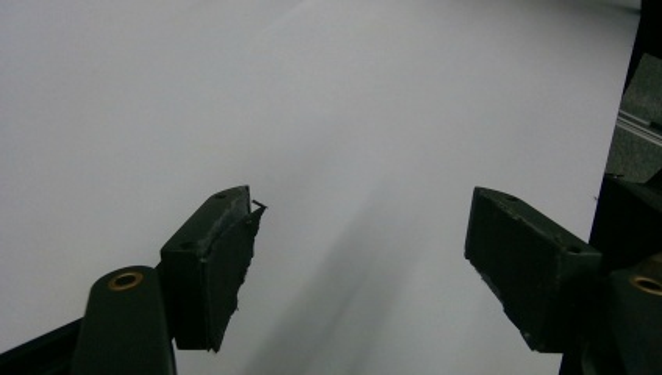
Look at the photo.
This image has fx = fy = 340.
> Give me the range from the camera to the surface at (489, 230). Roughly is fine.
The camera is separated from the surface at (489, 230) by 9 centimeters.
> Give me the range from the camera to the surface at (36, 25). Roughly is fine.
The camera is separated from the surface at (36, 25) by 26 centimeters.
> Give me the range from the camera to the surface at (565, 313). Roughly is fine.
The camera is separated from the surface at (565, 313) by 7 centimeters.
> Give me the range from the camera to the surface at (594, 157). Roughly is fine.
The camera is separated from the surface at (594, 157) by 24 centimeters.
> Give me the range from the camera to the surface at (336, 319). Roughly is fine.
The camera is separated from the surface at (336, 319) by 17 centimeters.
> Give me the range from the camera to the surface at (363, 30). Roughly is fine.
The camera is separated from the surface at (363, 30) by 29 centimeters.
